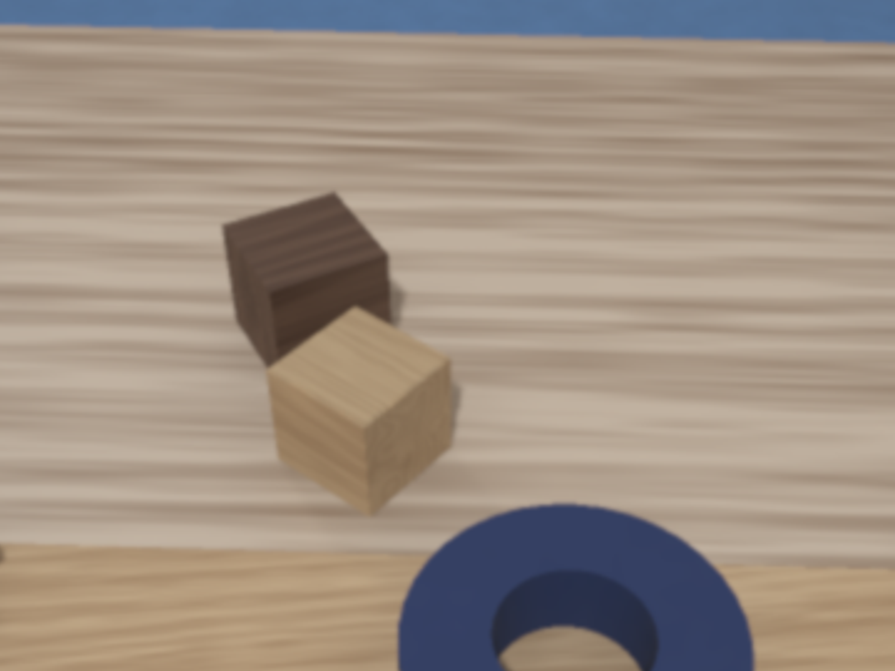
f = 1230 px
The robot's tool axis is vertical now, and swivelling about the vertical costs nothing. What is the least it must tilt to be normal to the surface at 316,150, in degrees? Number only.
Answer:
0
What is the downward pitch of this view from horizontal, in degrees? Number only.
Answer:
40
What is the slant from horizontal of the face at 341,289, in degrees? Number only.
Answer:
90
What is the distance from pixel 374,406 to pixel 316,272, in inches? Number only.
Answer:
1.9
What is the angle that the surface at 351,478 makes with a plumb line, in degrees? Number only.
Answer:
0
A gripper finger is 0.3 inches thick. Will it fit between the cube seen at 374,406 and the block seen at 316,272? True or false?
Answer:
true
